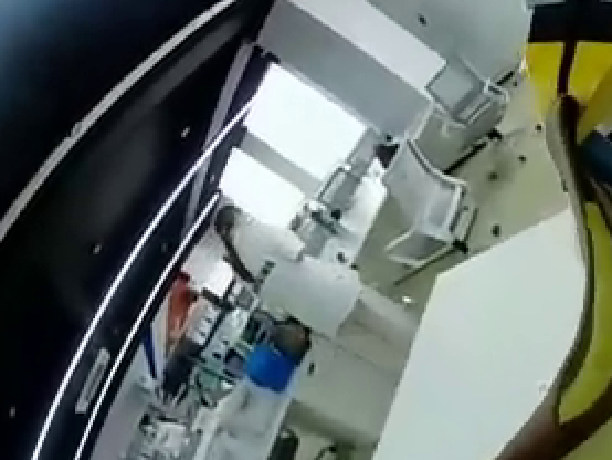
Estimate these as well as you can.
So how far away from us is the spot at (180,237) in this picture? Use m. 7.13 meters
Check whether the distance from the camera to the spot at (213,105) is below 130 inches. No
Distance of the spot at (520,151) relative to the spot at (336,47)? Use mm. 2019 millimeters
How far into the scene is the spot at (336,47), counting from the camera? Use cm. 428 centimeters
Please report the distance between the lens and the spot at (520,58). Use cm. 458 centimeters
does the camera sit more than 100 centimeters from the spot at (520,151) Yes
